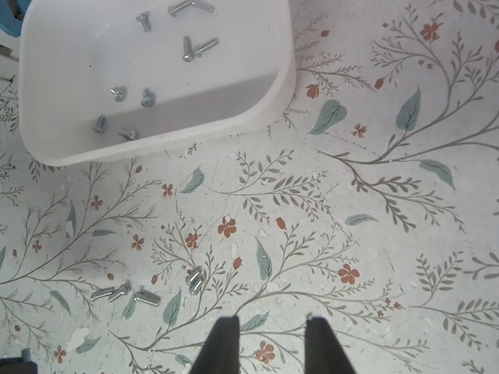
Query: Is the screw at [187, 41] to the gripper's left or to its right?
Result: left
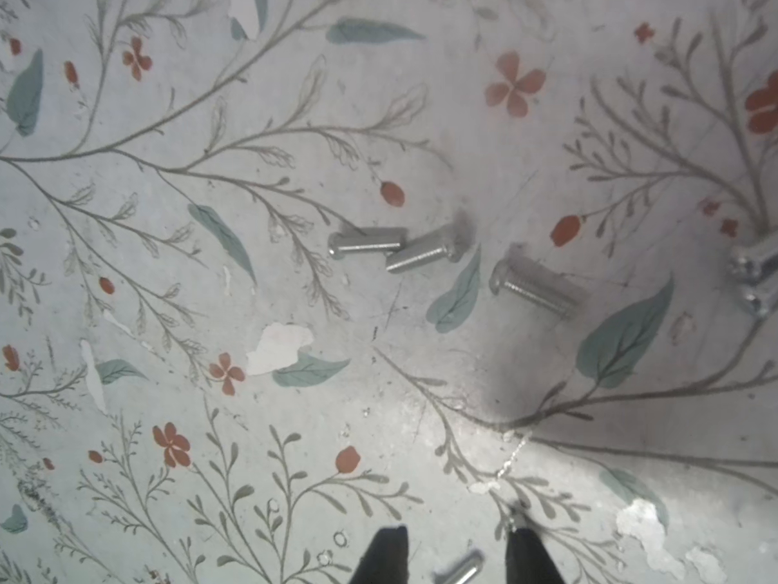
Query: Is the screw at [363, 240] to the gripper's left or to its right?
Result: left
